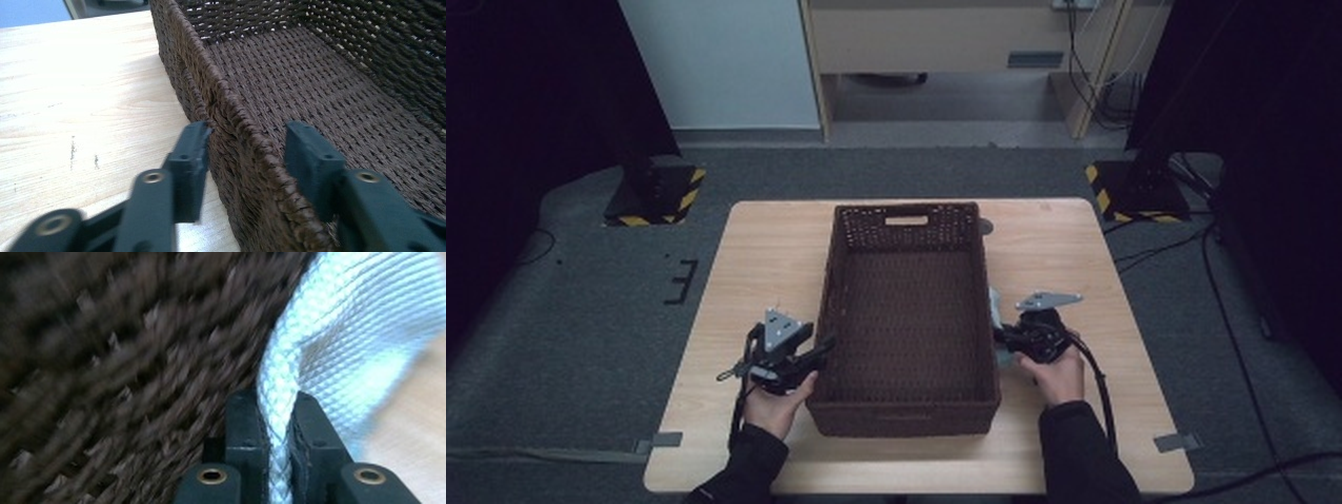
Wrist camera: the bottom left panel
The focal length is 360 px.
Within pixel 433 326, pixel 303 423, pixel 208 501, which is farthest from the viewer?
pixel 433 326

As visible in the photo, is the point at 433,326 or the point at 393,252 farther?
the point at 433,326

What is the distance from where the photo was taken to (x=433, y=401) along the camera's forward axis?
0.140 meters

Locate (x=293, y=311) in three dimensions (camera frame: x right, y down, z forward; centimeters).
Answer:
(1.8, -1.7, 9.5)

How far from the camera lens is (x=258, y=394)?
0.096 metres

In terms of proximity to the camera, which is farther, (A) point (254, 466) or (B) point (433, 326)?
(B) point (433, 326)

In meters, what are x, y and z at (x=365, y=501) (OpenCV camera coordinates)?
(0.024, 0.021, 0.060)

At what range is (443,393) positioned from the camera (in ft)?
0.462

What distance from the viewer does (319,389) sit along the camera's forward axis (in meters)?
0.122

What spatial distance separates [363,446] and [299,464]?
57 millimetres

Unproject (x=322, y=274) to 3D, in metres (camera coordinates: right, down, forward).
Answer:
(0.026, -0.027, 0.095)

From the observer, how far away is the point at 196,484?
6.7 cm

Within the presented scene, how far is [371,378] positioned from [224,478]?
8.6 cm

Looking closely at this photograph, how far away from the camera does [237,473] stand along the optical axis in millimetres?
70

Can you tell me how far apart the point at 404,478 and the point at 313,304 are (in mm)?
76

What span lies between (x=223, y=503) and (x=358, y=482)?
1.00 inches

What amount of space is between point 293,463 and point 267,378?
23 mm

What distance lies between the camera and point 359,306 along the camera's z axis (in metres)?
0.106

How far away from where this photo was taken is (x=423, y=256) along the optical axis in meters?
0.103

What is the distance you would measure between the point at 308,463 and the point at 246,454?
13 millimetres

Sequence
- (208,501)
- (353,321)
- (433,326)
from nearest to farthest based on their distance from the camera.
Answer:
(208,501)
(353,321)
(433,326)

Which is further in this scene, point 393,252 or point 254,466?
point 393,252

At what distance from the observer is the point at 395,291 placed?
10.9cm
